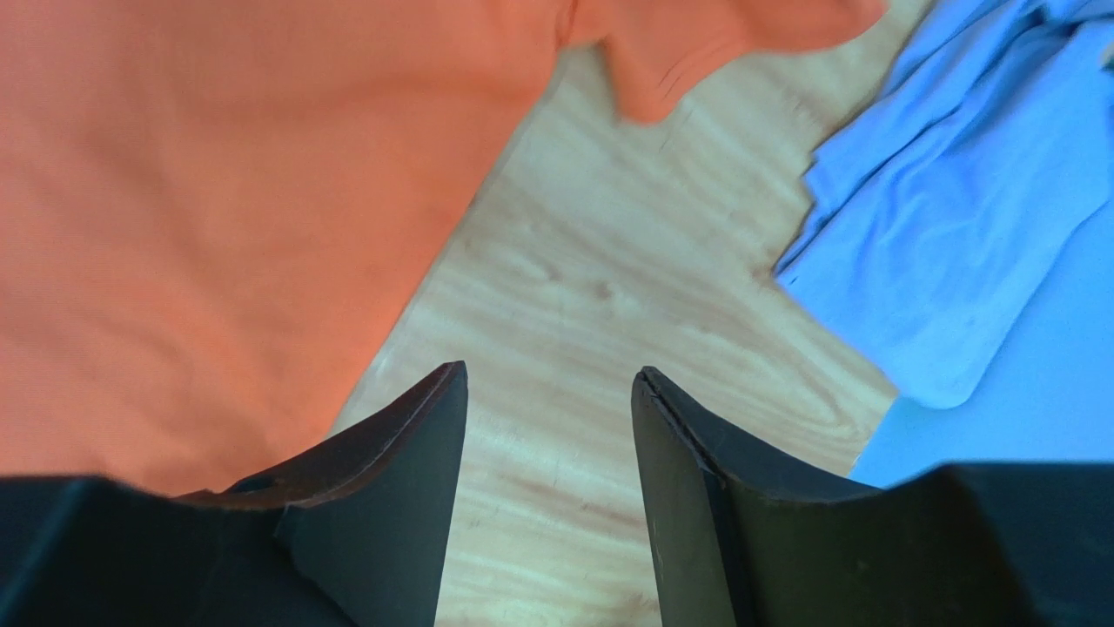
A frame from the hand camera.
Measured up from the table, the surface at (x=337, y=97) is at 0 mm.
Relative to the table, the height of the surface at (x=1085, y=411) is 67 mm.
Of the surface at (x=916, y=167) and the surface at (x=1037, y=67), the surface at (x=1037, y=67) is higher.
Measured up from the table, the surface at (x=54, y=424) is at 0 mm.
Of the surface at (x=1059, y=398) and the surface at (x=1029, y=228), the surface at (x=1029, y=228) is lower.
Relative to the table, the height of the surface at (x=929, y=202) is 28 mm.
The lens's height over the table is 242 mm.
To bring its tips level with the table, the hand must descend 116 mm.
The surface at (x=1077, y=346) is 44 mm above the table.
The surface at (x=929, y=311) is 29 mm above the table.
